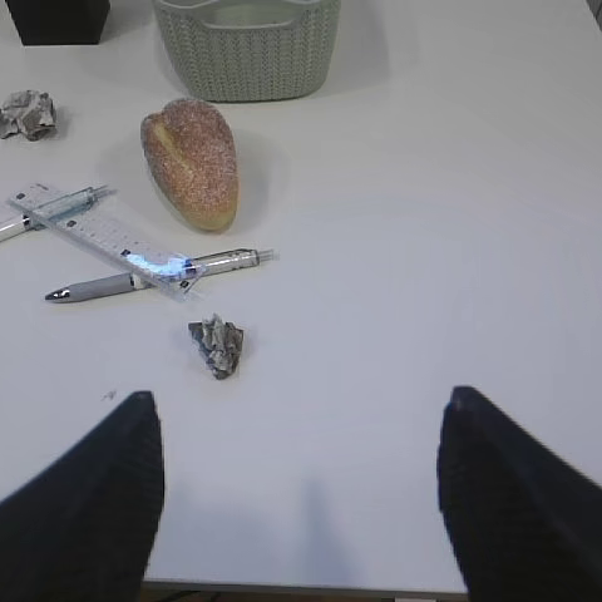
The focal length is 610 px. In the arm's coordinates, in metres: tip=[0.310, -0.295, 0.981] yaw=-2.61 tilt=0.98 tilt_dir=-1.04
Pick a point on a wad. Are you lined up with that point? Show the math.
Wad: pixel (217, 345)
Going straight down, the gripper lands at: (293, 559)
Error right in the picture ≈ -0.043 m
Error up in the picture ≈ 0.115 m
Picture right, in the arm's axes = (cos(yaw), sin(yaw)) = (cos(-2.61), sin(-2.61)) = (-0.862, -0.507)
Picture up, in the arm's axes = (-sin(yaw), cos(yaw)) = (0.507, -0.862)
Move = error right * picture right + error up * picture up = -0.043 * (-0.862, -0.507) + 0.115 * (0.507, -0.862) = (0.095, -0.077) m
Goal = tip + move = (0.310, -0.295) + (0.095, -0.077) = (0.405, -0.372) m
Distance to move = sqrt(0.095^2 + (-0.077)^2) = 0.122 m
Lined up (within 0.02 m)? 0.122 >= 0.02, so no
